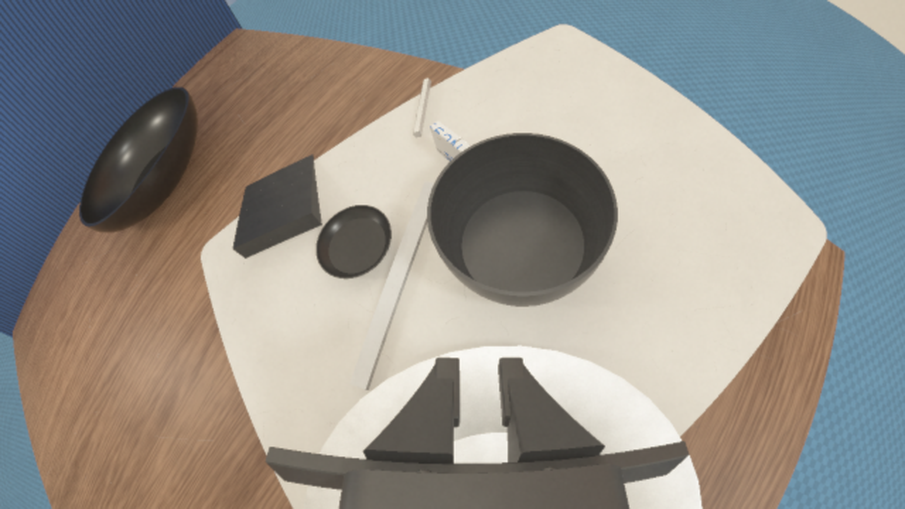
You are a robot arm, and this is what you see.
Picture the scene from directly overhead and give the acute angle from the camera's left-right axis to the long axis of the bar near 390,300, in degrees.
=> 73°.
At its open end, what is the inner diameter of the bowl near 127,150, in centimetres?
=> 21.6cm.
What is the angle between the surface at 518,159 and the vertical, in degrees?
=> 11°.
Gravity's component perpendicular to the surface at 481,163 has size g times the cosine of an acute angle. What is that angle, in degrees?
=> 82°.
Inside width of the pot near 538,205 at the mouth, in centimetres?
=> 11.4cm.
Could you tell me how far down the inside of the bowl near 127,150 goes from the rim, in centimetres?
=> 6.4cm.
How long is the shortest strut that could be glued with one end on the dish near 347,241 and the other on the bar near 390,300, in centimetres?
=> 0.7cm.
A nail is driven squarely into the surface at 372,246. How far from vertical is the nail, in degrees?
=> 0°.
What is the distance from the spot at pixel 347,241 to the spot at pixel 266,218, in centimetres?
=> 8.6cm.
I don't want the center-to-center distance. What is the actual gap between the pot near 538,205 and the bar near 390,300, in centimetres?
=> 2.9cm.
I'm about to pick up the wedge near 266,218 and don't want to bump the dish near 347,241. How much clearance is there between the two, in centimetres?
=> 1.2cm.
